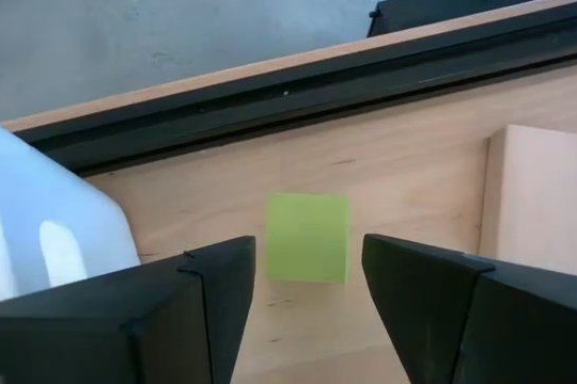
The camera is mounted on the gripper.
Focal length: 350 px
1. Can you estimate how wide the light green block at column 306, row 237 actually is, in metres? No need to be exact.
0.03
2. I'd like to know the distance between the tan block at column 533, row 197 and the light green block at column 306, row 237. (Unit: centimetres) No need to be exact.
10
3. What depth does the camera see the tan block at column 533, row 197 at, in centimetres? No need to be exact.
14
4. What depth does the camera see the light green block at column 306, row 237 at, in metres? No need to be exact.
0.12
